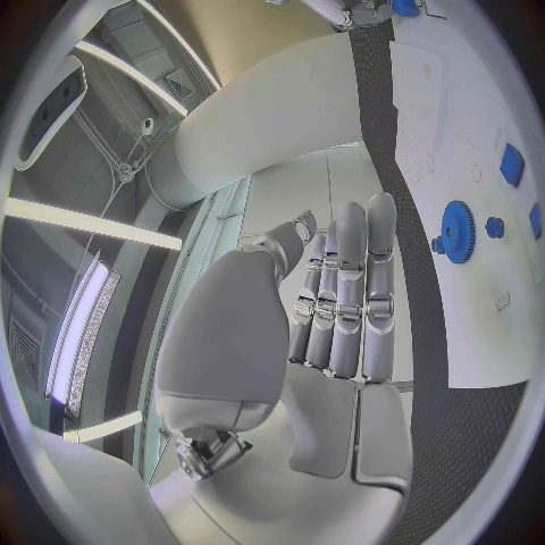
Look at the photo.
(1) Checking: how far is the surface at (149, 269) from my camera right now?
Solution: 1.44 m
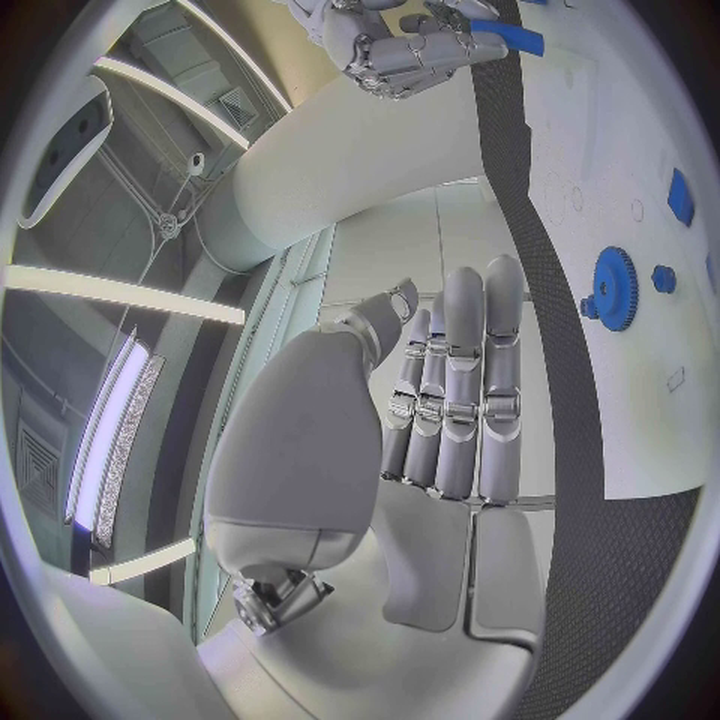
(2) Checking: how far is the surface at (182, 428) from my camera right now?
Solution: 1.26 m
